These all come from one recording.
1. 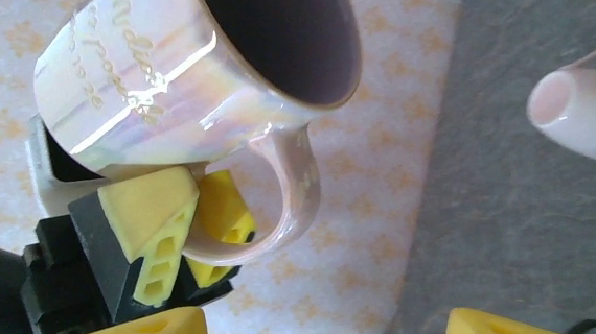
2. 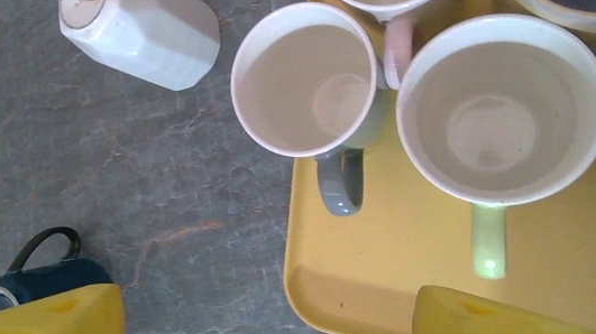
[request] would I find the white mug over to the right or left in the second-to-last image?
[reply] right
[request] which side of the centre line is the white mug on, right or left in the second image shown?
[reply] left
